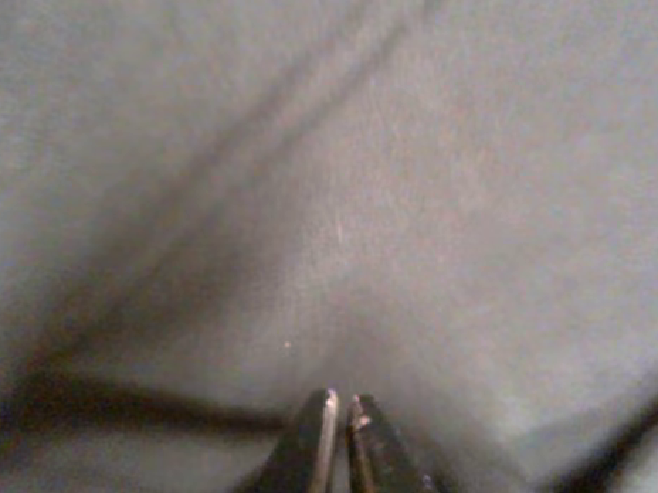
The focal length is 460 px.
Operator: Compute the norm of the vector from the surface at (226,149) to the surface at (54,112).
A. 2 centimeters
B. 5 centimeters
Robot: B. 5 centimeters
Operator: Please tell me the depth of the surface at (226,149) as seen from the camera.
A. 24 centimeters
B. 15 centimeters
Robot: B. 15 centimeters
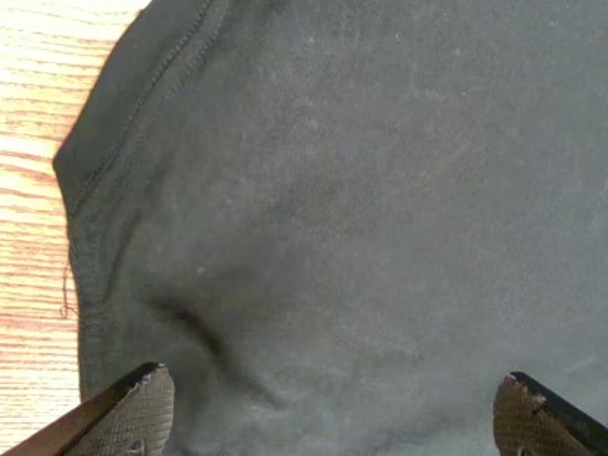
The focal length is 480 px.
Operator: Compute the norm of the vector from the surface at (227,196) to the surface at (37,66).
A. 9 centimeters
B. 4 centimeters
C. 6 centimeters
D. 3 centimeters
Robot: A. 9 centimeters
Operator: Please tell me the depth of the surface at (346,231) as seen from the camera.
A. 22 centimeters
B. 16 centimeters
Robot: A. 22 centimeters
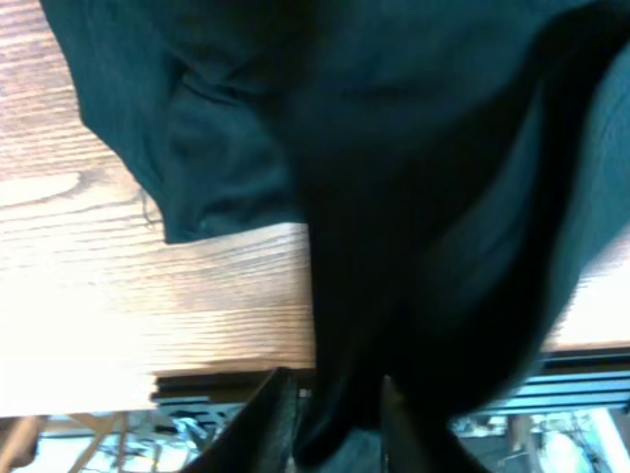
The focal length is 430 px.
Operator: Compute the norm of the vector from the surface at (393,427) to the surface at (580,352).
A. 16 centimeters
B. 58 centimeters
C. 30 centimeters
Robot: C. 30 centimeters
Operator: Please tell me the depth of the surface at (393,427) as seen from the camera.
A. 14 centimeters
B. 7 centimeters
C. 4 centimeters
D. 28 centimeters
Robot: B. 7 centimeters
